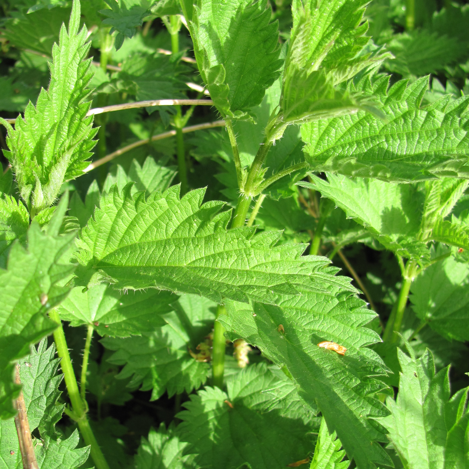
The photo places the green nettle leaf at (191, 249) at a depth of 0.208 m.
Measured across, the green nettle leaf at (191, 249) comes to 0.031 m.
Of the pair the dried stick at (27, 444) and the thin pale stalk at (97, 110), the one farther out is the thin pale stalk.
